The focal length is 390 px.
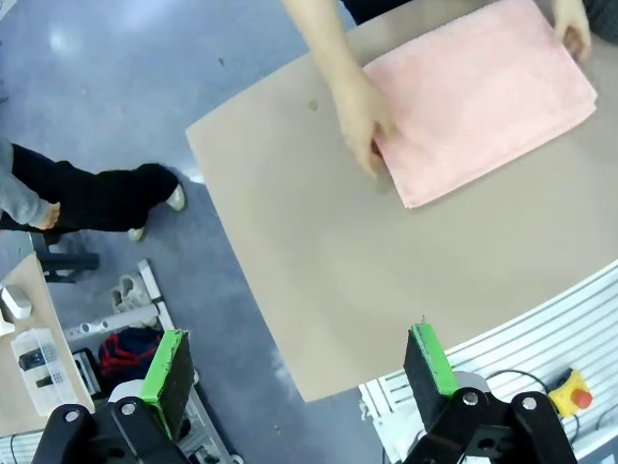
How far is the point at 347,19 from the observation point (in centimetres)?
153.2

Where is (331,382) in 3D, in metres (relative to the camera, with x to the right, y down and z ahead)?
(0.043, 0.280, 0.689)

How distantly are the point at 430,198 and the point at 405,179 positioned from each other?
0.05 metres

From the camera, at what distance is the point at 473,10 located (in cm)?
60.7

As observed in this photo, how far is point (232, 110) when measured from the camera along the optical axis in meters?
0.73

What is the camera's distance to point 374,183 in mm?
665

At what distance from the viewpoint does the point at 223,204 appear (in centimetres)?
74.0

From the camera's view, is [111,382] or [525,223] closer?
[525,223]

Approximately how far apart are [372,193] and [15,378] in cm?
144.9

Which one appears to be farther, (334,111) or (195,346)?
(195,346)

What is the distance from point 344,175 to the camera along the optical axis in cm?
67.9

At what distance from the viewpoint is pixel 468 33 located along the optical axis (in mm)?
592

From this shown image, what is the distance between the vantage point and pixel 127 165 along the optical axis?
1839 millimetres

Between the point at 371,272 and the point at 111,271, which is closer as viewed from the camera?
the point at 371,272

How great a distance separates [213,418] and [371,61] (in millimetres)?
1745

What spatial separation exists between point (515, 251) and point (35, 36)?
320.2 cm

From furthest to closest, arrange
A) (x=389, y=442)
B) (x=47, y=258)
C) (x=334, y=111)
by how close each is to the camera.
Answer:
(x=47, y=258) > (x=389, y=442) > (x=334, y=111)

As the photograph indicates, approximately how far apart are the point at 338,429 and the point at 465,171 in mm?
1378

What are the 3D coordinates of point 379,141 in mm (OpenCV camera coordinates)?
(120, -152, 642)

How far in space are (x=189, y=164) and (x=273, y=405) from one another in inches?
46.49

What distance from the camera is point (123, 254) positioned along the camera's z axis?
1858 mm

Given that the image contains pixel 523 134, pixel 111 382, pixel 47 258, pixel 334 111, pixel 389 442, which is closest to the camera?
pixel 523 134

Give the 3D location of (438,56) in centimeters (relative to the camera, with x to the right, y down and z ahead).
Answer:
(23.0, -30.9, 61.4)
